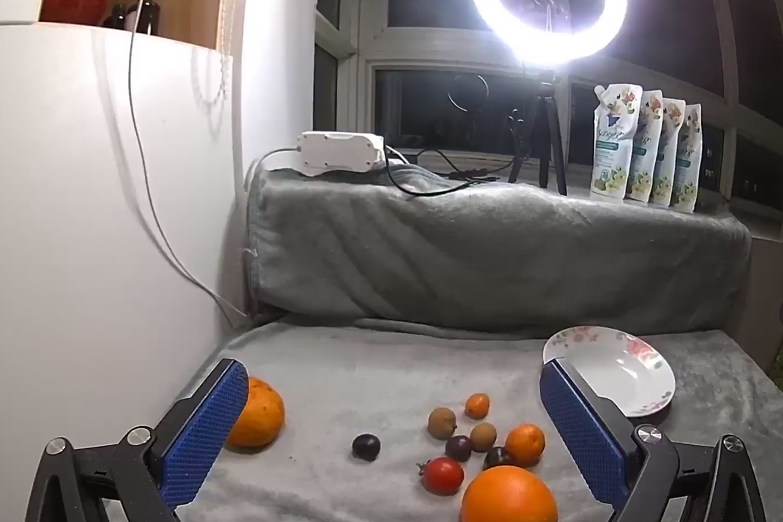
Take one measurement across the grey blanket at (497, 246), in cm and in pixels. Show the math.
Physical size: about 19.9 cm
Edge pixels: (491, 330), (502, 183)
Size in pixels = sqrt((502 - 491)^2 + (330 - 183)^2) = 147 px
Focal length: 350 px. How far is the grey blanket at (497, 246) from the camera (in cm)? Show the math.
Distance = focal length * physical size / size in pixels = 350 * 19.9 / 147 = 47.4 cm
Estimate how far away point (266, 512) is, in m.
0.21
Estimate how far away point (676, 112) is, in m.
0.47
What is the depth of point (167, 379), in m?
0.31
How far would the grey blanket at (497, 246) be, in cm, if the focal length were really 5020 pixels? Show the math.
Distance = focal length * physical size / size in pixels = 5020 * 19.9 / 147 = 679.6 cm
